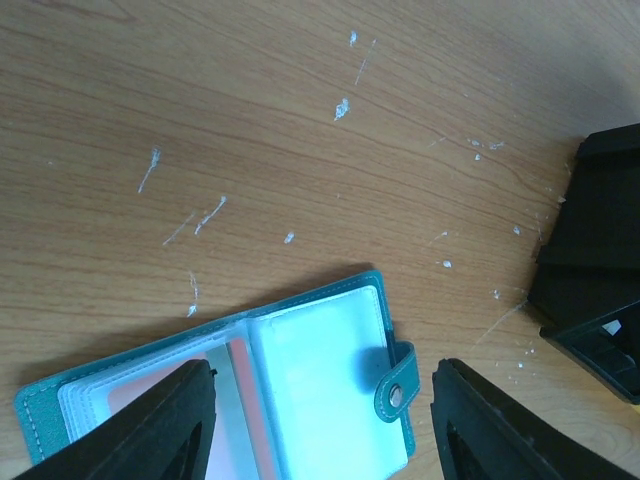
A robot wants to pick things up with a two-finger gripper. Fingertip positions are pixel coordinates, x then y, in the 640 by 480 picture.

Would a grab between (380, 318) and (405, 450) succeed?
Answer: Yes

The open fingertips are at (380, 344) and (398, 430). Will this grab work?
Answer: Yes

